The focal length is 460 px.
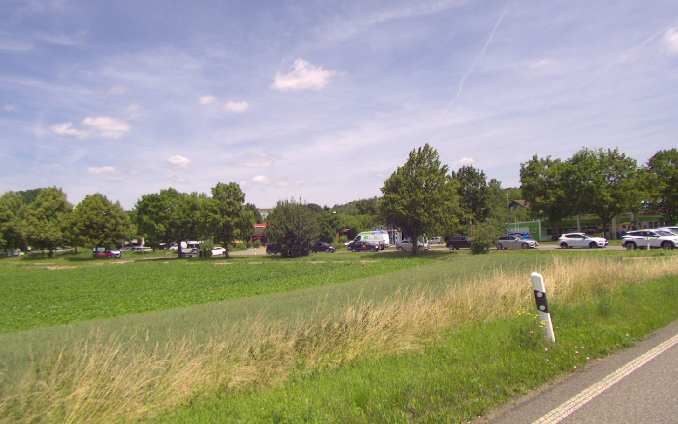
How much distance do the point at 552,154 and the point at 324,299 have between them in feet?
200

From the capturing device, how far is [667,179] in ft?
200

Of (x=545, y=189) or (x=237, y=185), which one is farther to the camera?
(x=545, y=189)

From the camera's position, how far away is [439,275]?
81.7 feet

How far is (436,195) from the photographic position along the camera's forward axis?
151 ft

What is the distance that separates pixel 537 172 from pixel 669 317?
64.4 m

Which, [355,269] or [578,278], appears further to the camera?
[355,269]

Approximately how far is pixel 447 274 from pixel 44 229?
6879 cm

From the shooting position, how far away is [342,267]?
122 ft

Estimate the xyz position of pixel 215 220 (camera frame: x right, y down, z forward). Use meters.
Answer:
(-14.78, 0.96, 54.14)

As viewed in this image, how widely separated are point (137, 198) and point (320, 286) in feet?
144

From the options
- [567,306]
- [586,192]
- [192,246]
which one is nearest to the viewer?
[567,306]

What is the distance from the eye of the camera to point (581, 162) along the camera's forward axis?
63.5m

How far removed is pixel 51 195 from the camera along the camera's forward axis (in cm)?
7323

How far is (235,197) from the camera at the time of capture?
185 ft

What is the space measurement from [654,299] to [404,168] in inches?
1563

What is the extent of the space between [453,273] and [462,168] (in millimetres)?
46842

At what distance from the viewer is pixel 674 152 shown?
62378 mm

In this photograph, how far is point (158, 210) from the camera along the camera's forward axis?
6496 centimetres

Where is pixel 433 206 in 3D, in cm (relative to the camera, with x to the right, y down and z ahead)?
(922, -52, 4620)

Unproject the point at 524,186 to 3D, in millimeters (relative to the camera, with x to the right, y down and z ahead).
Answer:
(26030, -3377, 66844)

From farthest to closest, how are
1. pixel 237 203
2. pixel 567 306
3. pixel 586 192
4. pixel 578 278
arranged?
pixel 586 192
pixel 237 203
pixel 578 278
pixel 567 306
